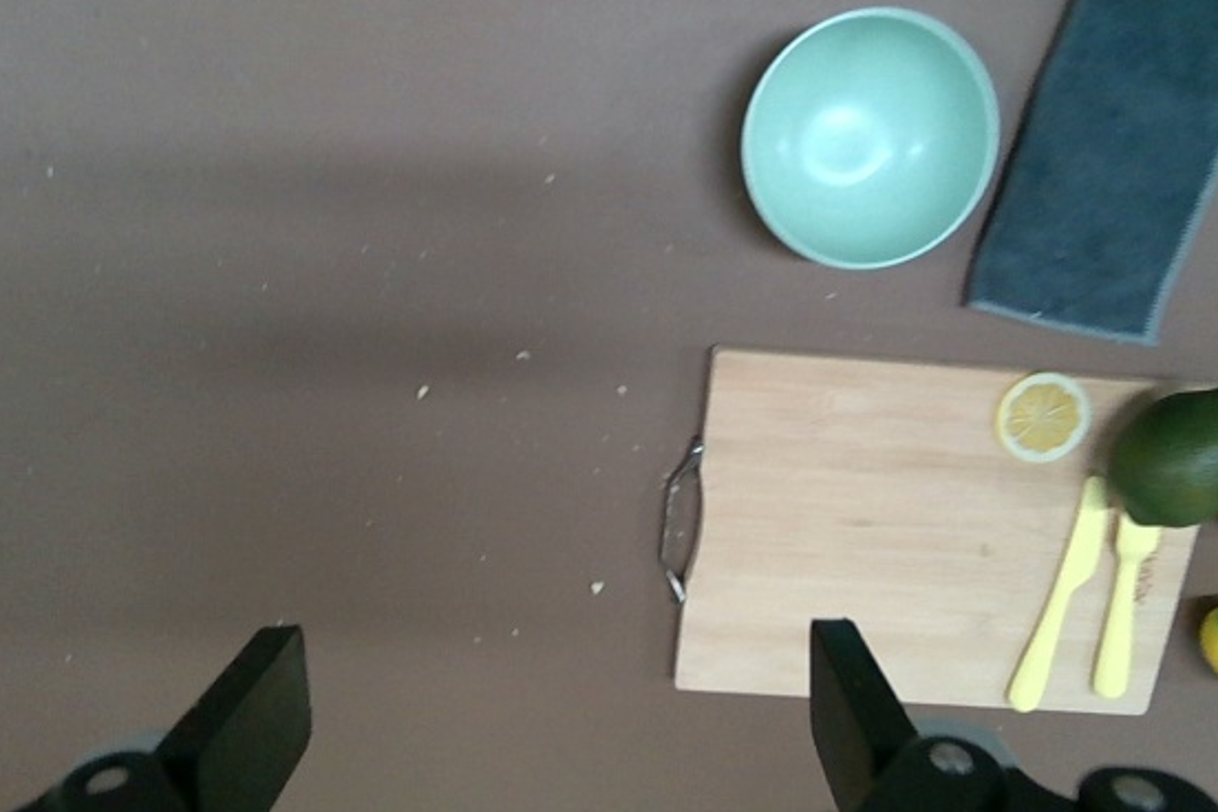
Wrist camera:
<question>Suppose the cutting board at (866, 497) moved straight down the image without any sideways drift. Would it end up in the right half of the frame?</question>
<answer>Yes.</answer>
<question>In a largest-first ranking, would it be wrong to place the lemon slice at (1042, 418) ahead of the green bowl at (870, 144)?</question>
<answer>Yes.</answer>
